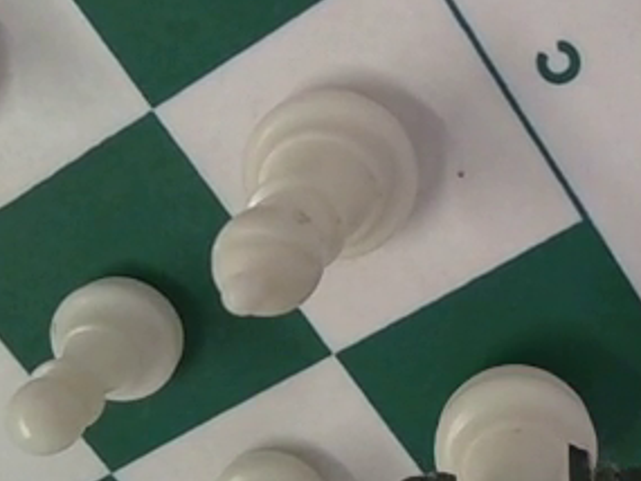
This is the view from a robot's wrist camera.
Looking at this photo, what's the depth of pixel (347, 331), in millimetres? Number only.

123

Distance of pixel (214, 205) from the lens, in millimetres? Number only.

121

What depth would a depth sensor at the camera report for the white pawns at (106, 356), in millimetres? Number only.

120

